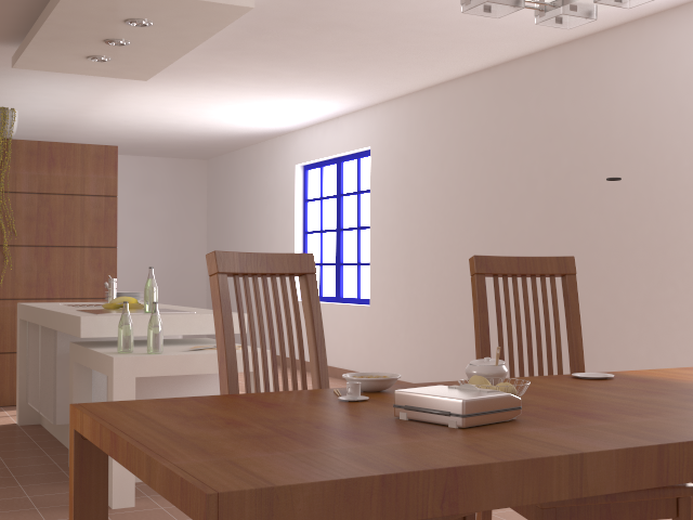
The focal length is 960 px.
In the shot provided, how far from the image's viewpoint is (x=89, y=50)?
5922 mm

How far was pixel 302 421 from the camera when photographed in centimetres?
174

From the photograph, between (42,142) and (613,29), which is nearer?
(613,29)

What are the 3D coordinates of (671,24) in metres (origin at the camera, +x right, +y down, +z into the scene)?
(1.83, -1.32, 5.34)

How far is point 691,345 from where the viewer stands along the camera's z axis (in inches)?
204

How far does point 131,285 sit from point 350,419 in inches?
433

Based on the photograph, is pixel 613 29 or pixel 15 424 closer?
pixel 613 29

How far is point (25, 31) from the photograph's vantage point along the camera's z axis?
6051 millimetres

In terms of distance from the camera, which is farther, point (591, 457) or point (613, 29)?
point (613, 29)

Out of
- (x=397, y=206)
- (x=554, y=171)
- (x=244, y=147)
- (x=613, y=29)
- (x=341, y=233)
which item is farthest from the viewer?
(x=244, y=147)

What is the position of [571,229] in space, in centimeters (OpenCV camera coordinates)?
(144, -20, 611)

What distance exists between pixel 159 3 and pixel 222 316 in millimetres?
3004

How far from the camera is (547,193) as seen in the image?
633 centimetres

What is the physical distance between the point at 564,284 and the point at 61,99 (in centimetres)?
652

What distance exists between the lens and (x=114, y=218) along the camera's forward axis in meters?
7.62

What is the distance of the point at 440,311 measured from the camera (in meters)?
7.53

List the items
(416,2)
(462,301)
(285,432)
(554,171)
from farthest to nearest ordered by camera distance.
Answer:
(462,301) > (554,171) > (416,2) > (285,432)

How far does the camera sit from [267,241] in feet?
35.6

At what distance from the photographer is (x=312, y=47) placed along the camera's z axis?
6.37m

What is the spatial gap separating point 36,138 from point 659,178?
762 cm

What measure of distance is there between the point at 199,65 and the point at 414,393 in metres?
5.60

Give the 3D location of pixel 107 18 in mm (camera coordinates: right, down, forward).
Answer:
(-1273, -1287, 5181)

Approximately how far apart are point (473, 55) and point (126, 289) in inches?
280
